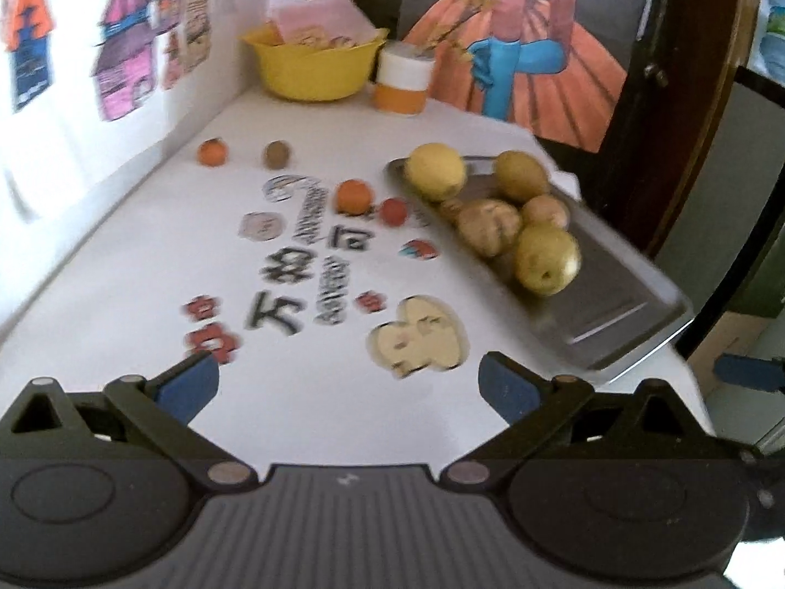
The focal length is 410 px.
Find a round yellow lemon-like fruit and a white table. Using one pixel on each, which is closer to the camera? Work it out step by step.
Round yellow lemon-like fruit: pixel (435, 171), depth: about 35.8 cm
White table: pixel (126, 314), depth: about 22.3 cm
Depths: 22.3 < 35.8
Closer: white table
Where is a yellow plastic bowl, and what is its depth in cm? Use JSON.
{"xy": [313, 68], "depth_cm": 50.6}
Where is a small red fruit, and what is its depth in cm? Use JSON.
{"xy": [393, 211], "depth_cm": 33.6}
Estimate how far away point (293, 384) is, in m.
0.208
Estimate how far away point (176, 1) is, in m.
0.295
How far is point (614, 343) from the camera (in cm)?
25.5
